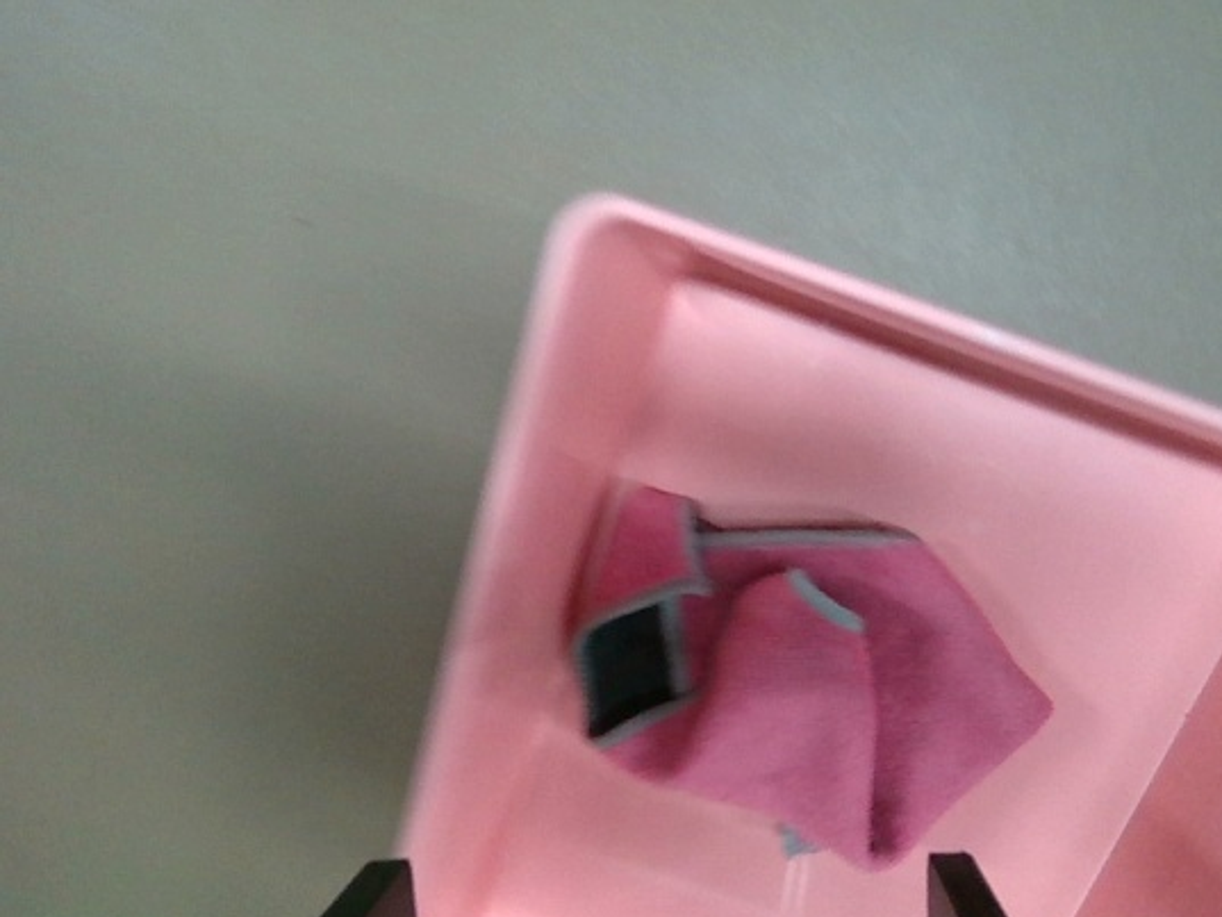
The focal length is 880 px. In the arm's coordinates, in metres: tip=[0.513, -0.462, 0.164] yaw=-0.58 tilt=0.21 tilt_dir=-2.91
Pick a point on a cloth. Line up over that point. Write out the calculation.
Cloth: at (815, 681)
Spot straight below the gripper: (750, 637)
Offset right in the picture ≈ 0.020 m
Offset up in the picture ≈ -0.013 m
Picture right, in the arm's axes = (cos(yaw), sin(yaw)) = (cos(-0.58), sin(-0.58)) = (0.836, -0.548)
Picture up, in the arm's axes = (-sin(yaw), cos(yaw)) = (0.548, 0.836)
Move = offset right · picture right + offset up · picture up = 0.020 · (0.836, -0.548) + (-0.013) · (0.548, 0.836) = (0.010, -0.022) m
New position = tip + move = (0.513, -0.462) + (0.010, -0.022) = (0.523, -0.484) m
Length of the move = √(0.010² + (-0.022)²) = 0.024 m
Already lined up (within 0.02 m)? 0.024 ≥ 0.02, so no
